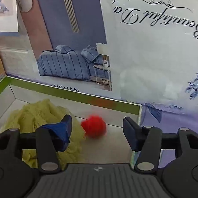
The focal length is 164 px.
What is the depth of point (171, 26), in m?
0.218
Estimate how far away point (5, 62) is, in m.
0.376
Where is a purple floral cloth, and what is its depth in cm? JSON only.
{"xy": [197, 124], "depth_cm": 26.4}
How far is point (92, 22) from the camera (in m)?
0.228
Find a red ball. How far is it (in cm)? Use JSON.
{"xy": [93, 126], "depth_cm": 26.2}
